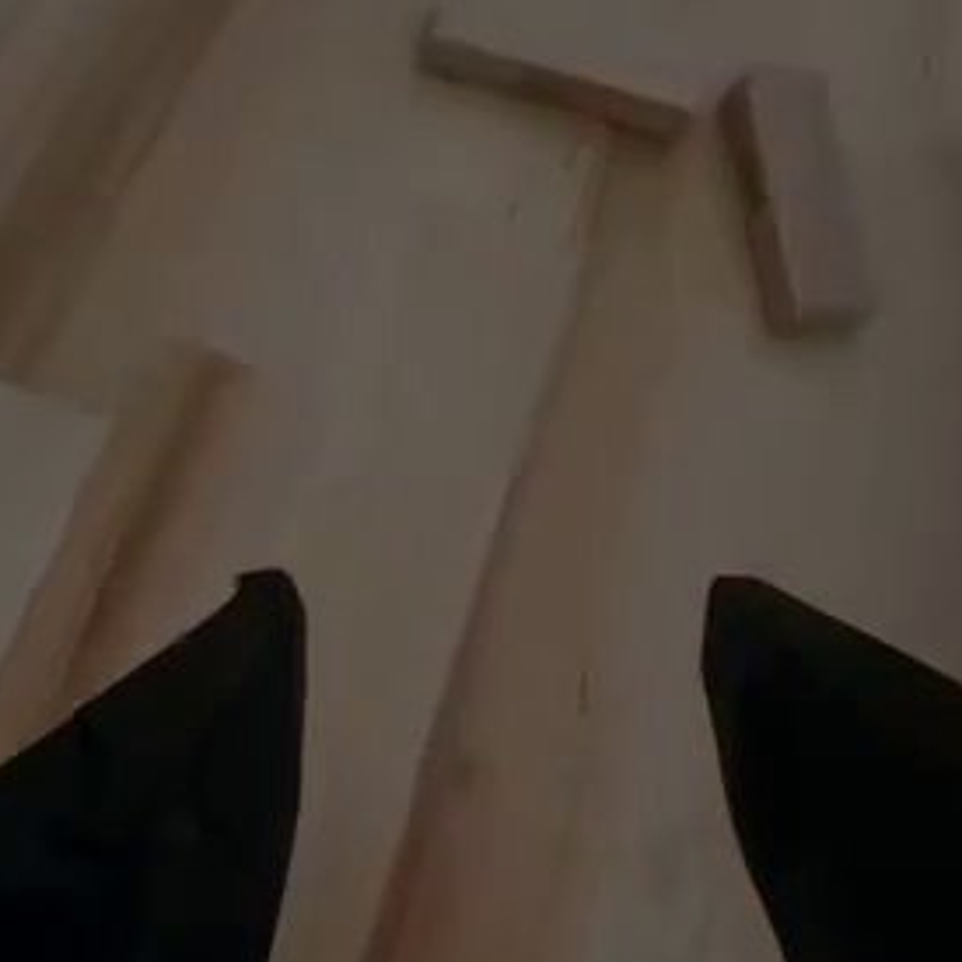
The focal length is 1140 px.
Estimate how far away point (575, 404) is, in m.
0.286
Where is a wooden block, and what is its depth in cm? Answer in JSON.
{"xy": [778, 124], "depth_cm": 31.3}
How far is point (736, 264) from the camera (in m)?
0.310
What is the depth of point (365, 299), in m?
0.285
